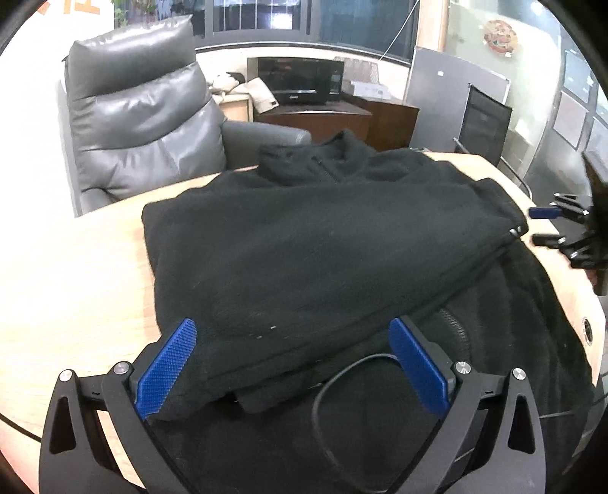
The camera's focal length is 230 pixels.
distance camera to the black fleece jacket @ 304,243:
199 mm.
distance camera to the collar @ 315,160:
369 mm.
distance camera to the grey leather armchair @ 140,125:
594 mm.
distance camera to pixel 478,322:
192 mm.
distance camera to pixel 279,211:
229 mm.
